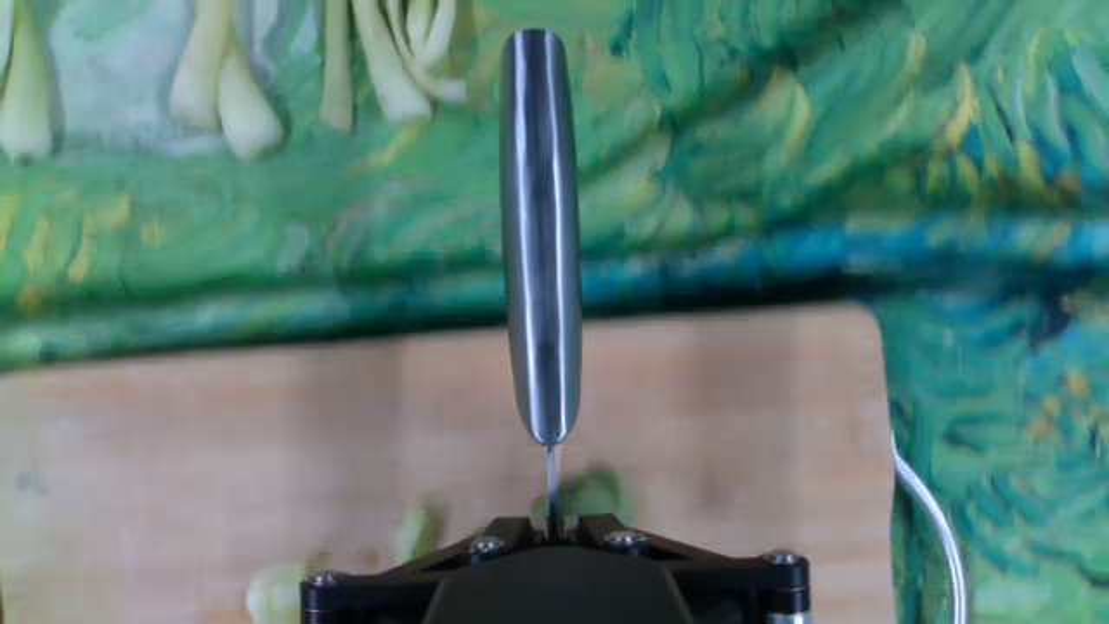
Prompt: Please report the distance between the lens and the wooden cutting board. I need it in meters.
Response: From the viewpoint of this photo, the wooden cutting board is 0.291 meters away.

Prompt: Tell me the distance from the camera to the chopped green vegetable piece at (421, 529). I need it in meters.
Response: The chopped green vegetable piece at (421, 529) has a depth from the camera of 0.292 meters.

